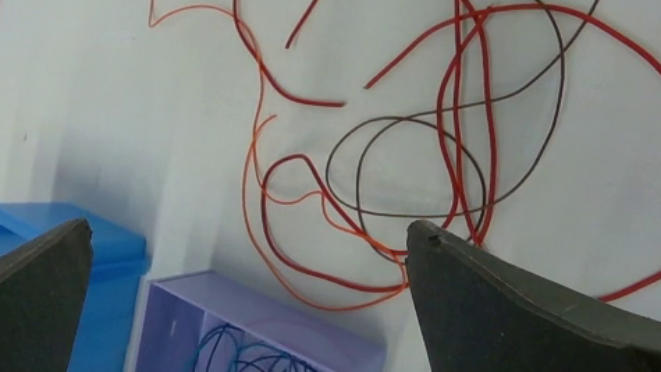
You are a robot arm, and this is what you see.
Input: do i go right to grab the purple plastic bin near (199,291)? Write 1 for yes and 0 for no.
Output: 0
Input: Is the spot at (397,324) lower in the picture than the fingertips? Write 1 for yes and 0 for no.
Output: 1.
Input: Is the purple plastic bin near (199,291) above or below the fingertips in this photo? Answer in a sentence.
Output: The purple plastic bin near (199,291) appears below the fingertips in the photo.
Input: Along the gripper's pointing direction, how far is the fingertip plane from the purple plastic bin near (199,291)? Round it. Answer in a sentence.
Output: Counting only the direction the gripper points, the purple plastic bin near (199,291) is ahead of the jaw tips by 0.11 meters.
